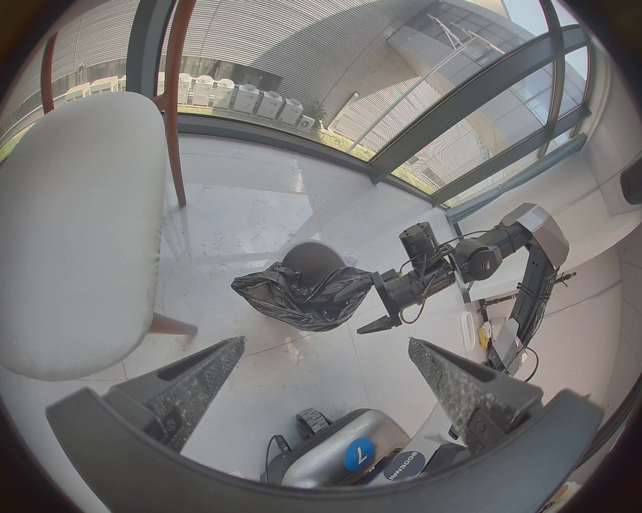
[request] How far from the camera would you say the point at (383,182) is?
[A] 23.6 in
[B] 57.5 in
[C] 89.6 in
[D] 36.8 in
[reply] B
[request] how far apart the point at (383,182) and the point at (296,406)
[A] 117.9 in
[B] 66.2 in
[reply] B
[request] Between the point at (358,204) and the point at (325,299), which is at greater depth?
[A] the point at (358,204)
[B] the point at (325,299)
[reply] A
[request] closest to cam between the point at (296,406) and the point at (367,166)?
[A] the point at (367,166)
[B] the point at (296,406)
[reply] B
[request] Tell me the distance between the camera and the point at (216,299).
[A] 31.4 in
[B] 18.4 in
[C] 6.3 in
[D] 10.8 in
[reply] B
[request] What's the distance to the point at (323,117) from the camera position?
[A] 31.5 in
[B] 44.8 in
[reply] A
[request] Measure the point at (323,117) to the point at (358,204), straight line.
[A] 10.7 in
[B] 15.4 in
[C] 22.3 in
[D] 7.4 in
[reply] C
